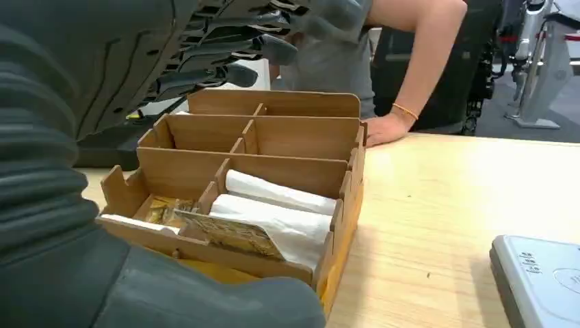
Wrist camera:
Operator: I want to know how far pixel (159, 219) is from pixel (159, 144). Answer in inches. Number only.
Robot: 2.8
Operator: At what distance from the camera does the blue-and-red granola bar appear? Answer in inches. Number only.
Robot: Can't see any blue-and-red granola bar
Operator: How much is the distance from pixel (215, 205) to the gold-patterned card at (228, 233)? Answer in inches. Number only.
Robot: 2.5
